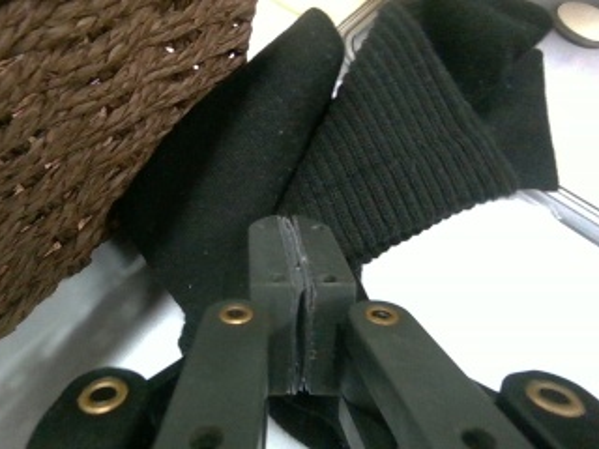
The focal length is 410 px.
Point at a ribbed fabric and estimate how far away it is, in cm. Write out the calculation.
Position in the image: (405, 163)
Edges: (280, 209), (458, 92)
Apparent size = sqrt((458 - 280)^2 + (209 - 92)^2) = 213 px
Physical size ≈ 5.4 cm
Depth = focal length * physical size / apparent size = 410 * 5.4 / 213 = 10.4 cm
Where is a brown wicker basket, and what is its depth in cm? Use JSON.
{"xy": [23, 96], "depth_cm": 7.7}
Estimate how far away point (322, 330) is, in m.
0.07
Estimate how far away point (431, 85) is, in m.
0.10
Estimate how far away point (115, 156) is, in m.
0.11
